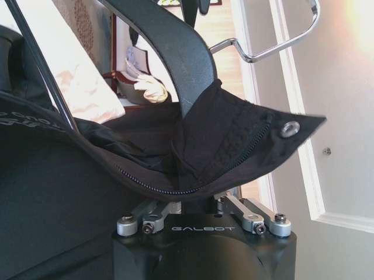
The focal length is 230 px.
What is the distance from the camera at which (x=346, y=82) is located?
2.117 m

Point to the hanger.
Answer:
(170, 41)

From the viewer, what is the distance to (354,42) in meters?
1.987

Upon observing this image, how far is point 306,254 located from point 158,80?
2977 mm

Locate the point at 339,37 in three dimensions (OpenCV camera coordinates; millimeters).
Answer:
(1472, -1000, 2154)

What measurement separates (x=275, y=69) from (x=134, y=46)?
247.0 cm

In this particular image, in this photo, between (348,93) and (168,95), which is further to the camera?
(168,95)

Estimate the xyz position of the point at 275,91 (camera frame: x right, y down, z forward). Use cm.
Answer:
(132.9, -73.9, 332.3)

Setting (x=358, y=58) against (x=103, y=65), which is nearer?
(x=358, y=58)

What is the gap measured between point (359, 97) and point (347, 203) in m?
1.027

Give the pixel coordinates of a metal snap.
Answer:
(288, 129)

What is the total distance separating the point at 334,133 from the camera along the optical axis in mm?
2315

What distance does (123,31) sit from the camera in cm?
341.2

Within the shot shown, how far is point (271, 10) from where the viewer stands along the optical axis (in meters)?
3.221

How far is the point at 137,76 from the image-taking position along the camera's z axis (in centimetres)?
324.1

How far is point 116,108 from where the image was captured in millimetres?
1586

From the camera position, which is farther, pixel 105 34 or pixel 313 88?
pixel 105 34

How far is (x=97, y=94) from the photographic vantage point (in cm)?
122.9

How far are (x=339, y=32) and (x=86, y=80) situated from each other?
7.669 feet
